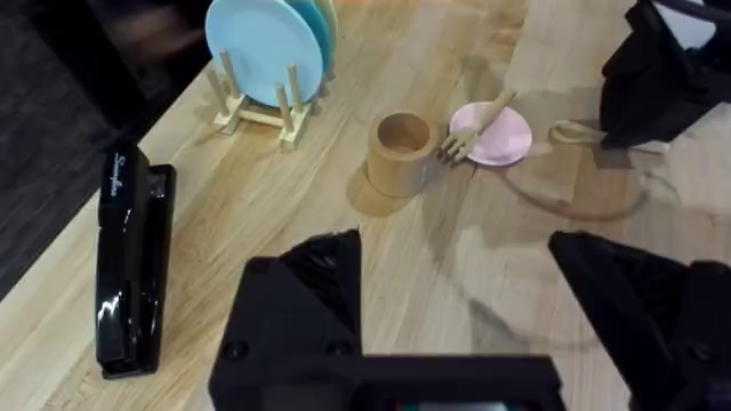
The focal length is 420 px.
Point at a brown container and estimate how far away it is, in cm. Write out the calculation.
Position in the image: (402, 138)
Opposite edges: (397, 197), (406, 112)
Apparent size = √((406 − 397)² + (197 − 112)²) = 85 px
Physical size ≈ 7.5 cm
Distance = focal length × physical size / apparent size = 420 × 7.5 / 85 = 37.1 cm
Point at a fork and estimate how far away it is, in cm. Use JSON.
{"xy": [458, 144], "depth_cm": 39.0}
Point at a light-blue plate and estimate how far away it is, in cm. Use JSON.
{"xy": [257, 29], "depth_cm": 36.4}
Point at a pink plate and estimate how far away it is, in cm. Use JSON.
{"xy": [500, 148], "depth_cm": 40.2}
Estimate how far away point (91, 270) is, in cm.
34.4
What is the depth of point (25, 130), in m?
1.426
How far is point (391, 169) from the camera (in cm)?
34.6
